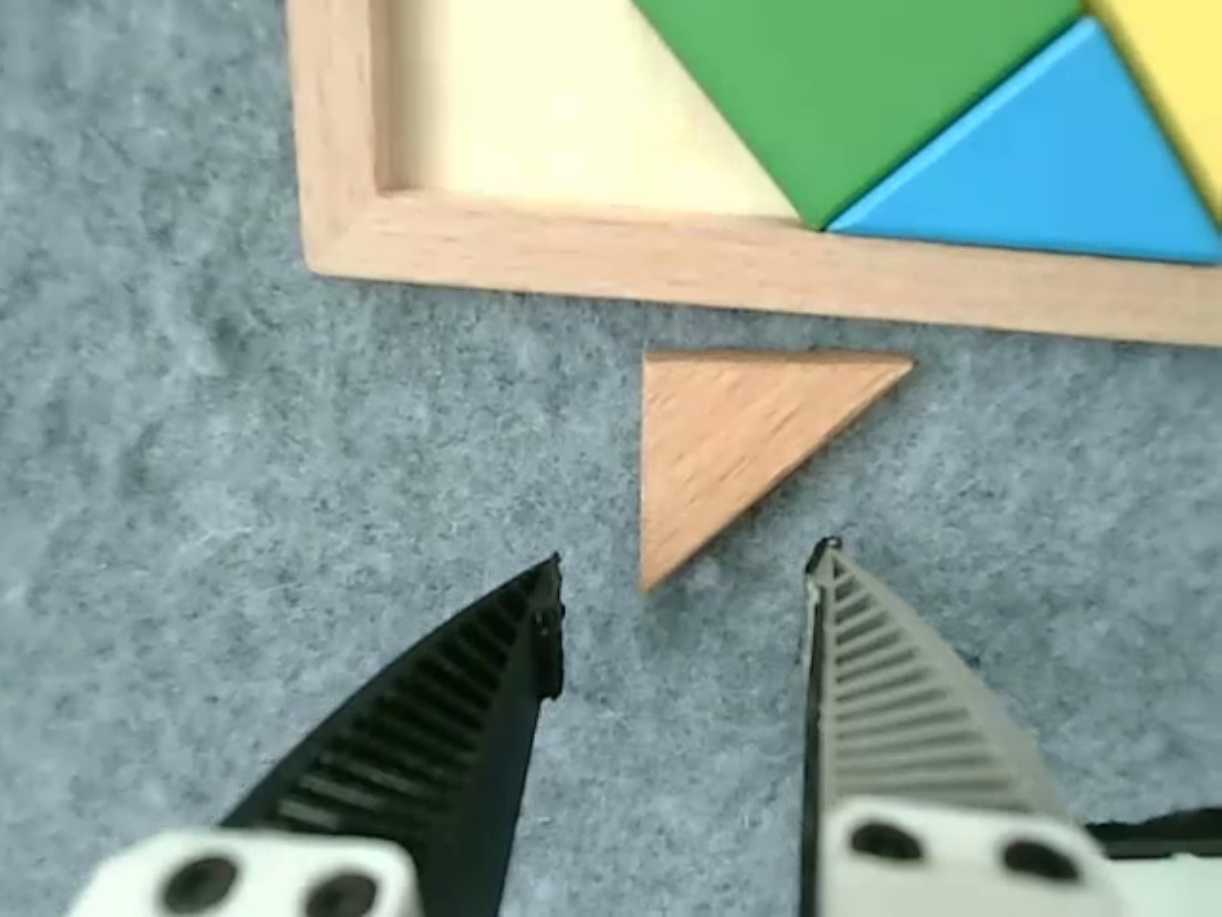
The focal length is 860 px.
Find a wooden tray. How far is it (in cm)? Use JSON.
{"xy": [468, 148], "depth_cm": 10.7}
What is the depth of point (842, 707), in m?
0.094
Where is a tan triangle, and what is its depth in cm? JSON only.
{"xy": [732, 421], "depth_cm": 11.4}
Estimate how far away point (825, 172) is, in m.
0.100
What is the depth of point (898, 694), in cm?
9.4
